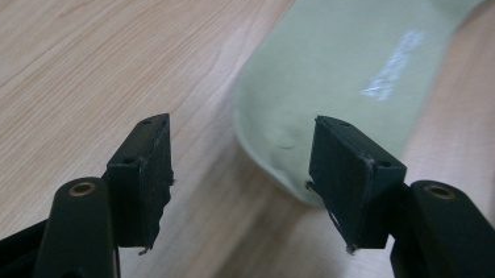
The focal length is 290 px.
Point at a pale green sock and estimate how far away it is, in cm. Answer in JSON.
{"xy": [344, 62], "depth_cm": 13.7}
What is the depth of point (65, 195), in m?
0.063
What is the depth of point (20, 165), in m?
0.136
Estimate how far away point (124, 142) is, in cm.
7.9
